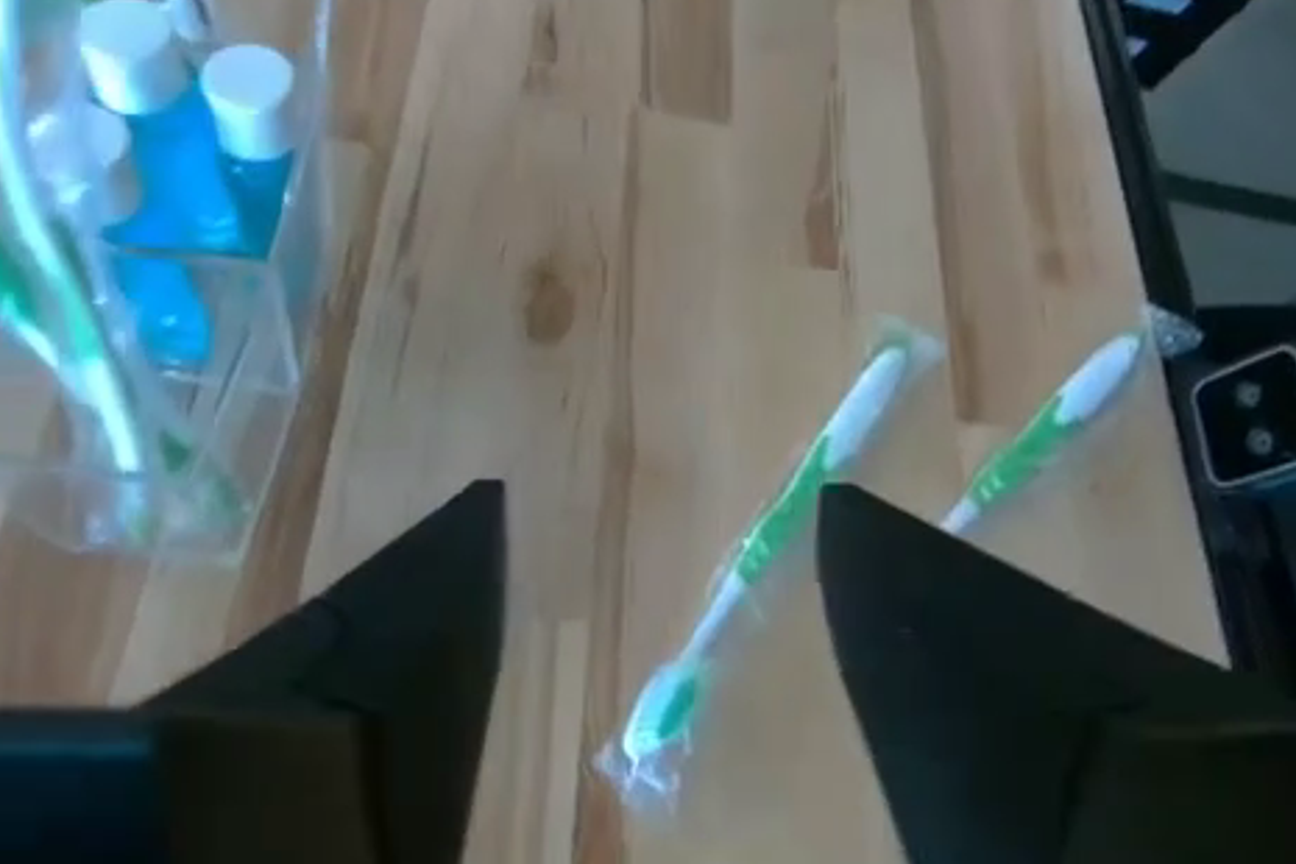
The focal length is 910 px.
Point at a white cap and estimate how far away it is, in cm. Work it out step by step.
Pixel: (246, 76)
Edge pixels: (248, 45), (248, 160)
Apparent size = 160 - 45 = 115 px
Actual size ≈ 2.8 cm
Depth = focal length · actual size / apparent size = 910 · 2.8 / 115 = 22.2 cm
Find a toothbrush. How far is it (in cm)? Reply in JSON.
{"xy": [667, 706], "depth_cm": 26.4}
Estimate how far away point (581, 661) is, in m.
0.271
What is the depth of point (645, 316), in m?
0.327
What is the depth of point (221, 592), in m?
0.262
